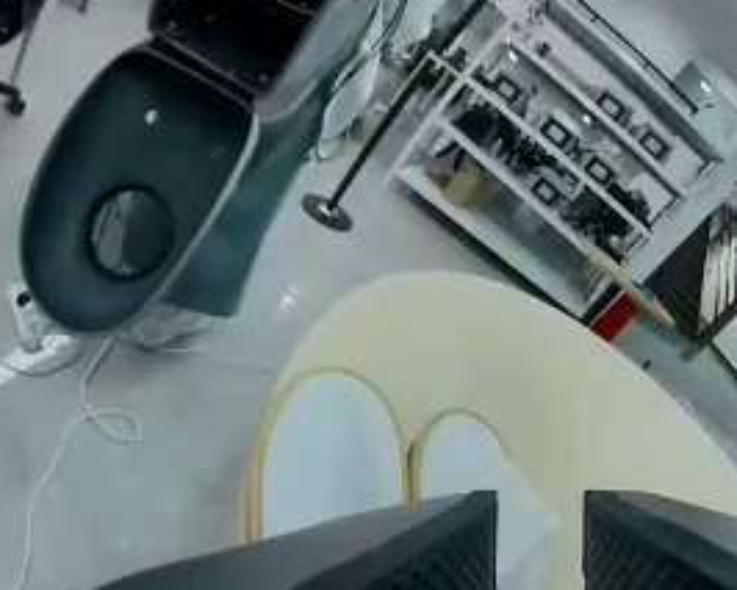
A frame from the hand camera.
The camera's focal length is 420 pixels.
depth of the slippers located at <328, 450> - 0.300 meters
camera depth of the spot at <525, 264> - 3.322 meters
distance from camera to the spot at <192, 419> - 1.176 meters
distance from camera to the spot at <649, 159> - 2.545 meters
